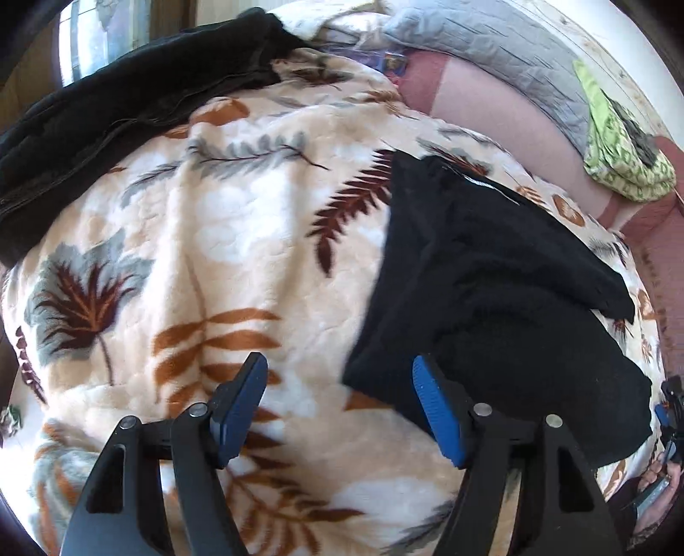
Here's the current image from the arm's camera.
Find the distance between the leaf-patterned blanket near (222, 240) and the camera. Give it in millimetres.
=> 168 millimetres.
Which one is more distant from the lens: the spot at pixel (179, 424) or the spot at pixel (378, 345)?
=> The spot at pixel (378, 345).
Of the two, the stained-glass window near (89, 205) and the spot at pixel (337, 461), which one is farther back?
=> This photo doesn't show any stained-glass window.
